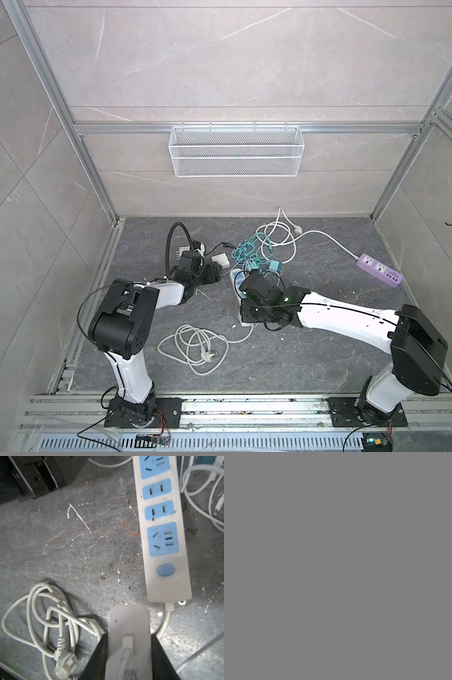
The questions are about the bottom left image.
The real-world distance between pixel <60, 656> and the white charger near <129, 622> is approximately 7.4 inches.
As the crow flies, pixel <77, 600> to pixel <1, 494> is 6.3 inches.
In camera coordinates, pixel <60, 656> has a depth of 8.6 inches.
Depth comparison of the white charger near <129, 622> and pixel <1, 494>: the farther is pixel <1, 494>.
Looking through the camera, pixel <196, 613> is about 5.8 inches away.
